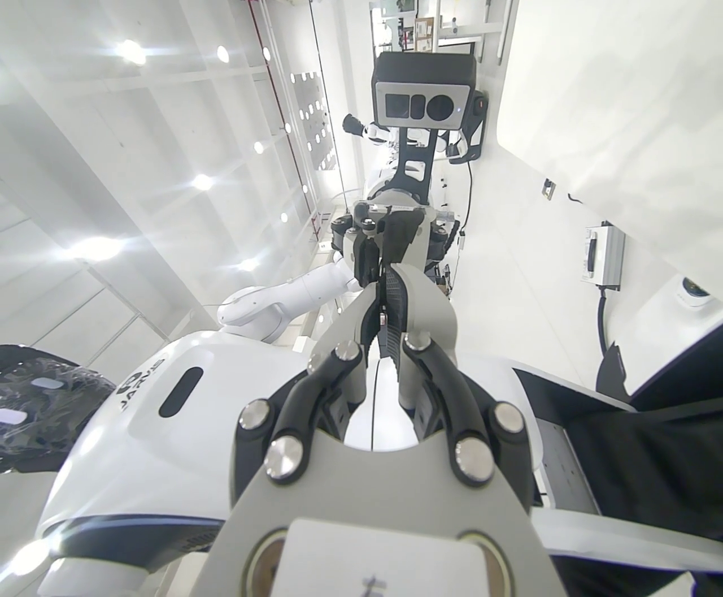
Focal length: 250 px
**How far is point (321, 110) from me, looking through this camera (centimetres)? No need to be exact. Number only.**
669

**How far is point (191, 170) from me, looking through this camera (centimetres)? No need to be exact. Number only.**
480

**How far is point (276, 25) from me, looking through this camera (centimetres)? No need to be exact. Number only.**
587

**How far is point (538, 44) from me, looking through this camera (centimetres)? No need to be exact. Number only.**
39

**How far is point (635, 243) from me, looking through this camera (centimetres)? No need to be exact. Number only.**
96

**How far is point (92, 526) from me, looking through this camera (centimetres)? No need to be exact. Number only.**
27

